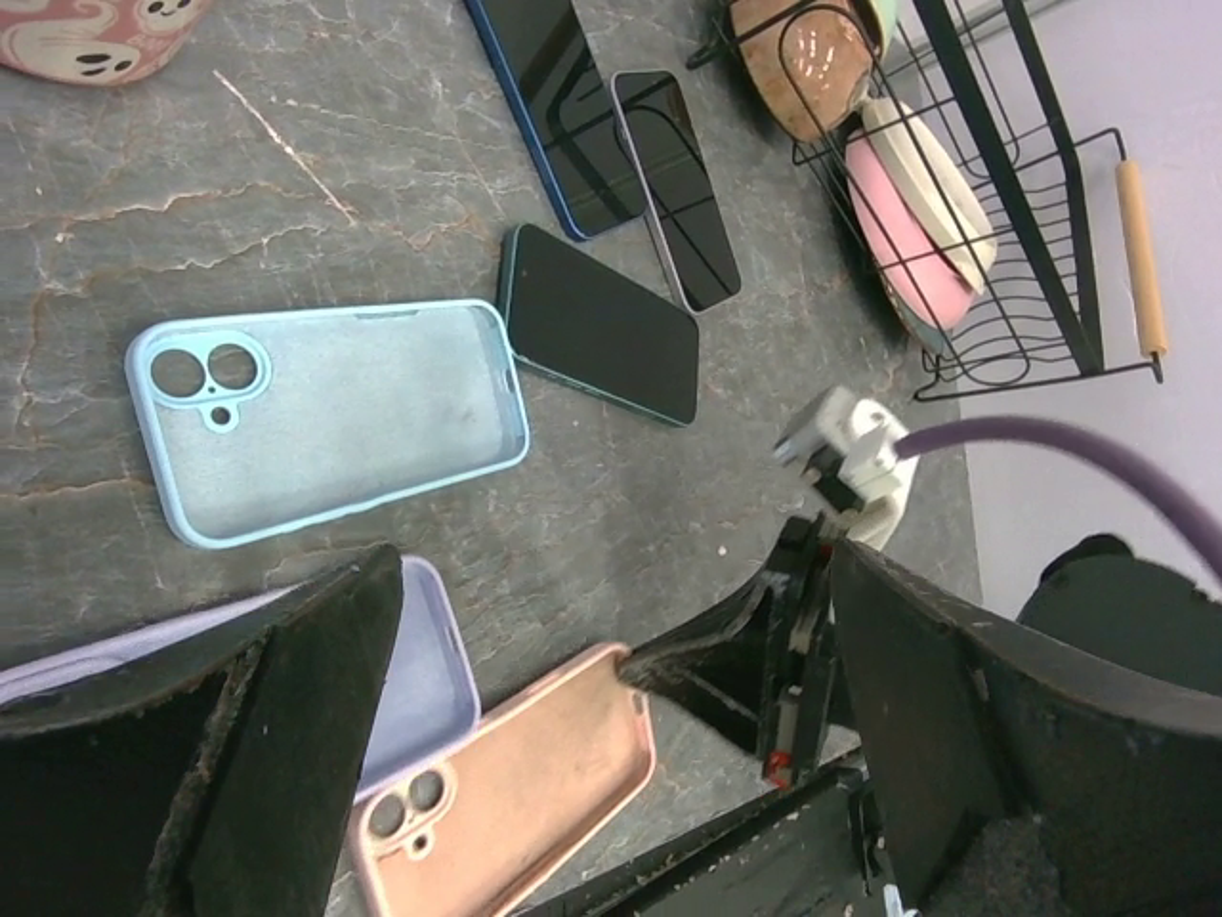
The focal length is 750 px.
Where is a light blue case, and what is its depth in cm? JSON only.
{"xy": [367, 405], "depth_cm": 29.5}
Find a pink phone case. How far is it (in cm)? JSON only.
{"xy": [558, 759], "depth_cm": 34.0}
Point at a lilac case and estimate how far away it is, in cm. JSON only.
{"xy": [430, 702], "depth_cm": 29.5}
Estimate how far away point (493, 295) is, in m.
0.352
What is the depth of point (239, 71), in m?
0.276
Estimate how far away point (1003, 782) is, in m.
0.082
